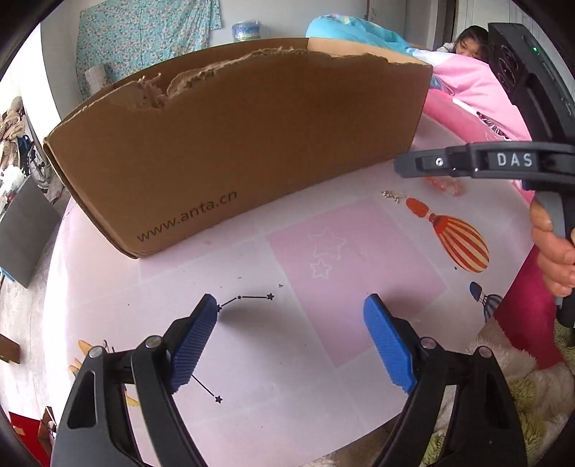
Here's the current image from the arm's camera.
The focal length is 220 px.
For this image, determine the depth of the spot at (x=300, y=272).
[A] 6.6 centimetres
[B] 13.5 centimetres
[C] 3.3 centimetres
B
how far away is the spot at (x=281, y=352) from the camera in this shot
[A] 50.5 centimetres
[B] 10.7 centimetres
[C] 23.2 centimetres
B
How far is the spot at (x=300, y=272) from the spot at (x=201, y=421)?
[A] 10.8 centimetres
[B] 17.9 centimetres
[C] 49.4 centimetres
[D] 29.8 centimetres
A
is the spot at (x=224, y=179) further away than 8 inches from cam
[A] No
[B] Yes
A
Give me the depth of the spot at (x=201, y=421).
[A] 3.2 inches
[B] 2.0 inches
A
